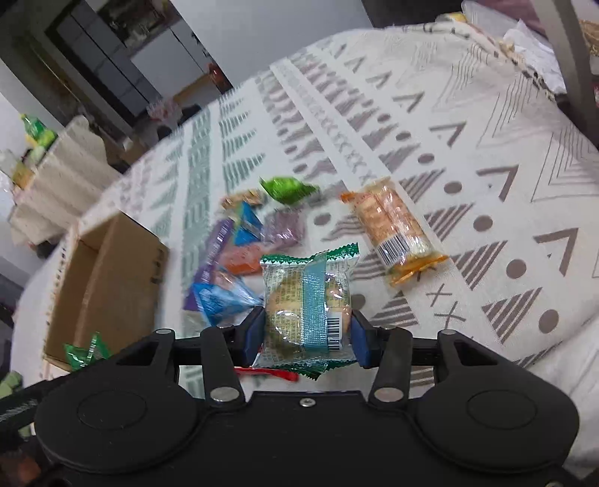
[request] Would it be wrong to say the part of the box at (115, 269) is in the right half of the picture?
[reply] yes
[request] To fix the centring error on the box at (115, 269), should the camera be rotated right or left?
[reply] left
